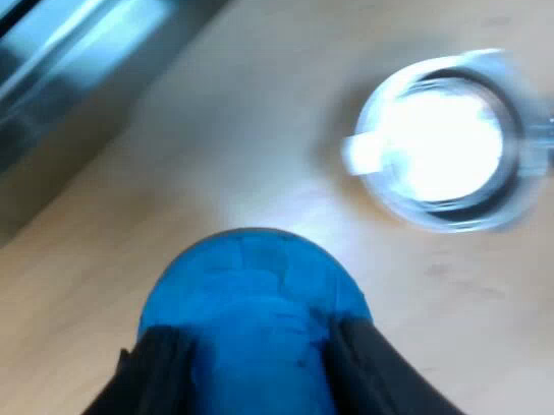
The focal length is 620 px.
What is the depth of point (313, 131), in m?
0.250
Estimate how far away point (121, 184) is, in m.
0.244
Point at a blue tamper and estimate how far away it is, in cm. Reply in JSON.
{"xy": [254, 282], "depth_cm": 12.0}
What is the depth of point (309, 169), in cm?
25.0
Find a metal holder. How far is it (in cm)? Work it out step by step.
Location: (437, 139)
Opposite edges: (391, 210), (519, 78)
Size in pixels = sqrt((519 - 391)^2 + (210 - 78)^2) = 184 px
Physical size ≈ 6.2 cm
Depth = focal length * physical size / size in pixels = 620 * 6.2 / 184 = 20.9 cm
